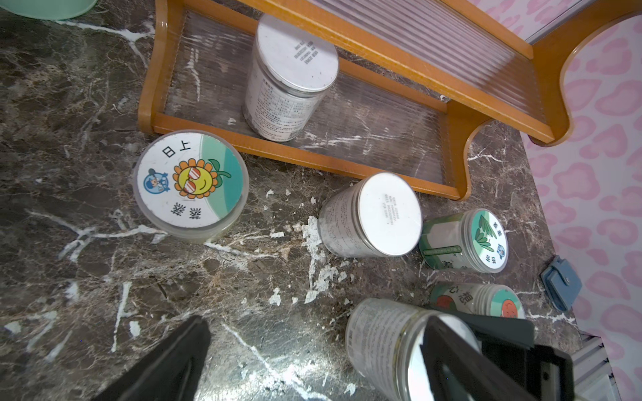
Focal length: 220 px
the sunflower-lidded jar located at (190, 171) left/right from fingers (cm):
left 9.8
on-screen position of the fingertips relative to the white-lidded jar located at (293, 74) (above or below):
below
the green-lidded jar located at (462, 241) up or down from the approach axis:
down
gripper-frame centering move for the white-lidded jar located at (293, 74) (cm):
left 1.9, up 9.1
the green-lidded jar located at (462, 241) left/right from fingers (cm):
right 20.4
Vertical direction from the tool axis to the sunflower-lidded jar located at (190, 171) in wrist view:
up
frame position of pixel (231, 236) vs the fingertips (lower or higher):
higher
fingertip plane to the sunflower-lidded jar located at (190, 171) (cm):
10.7
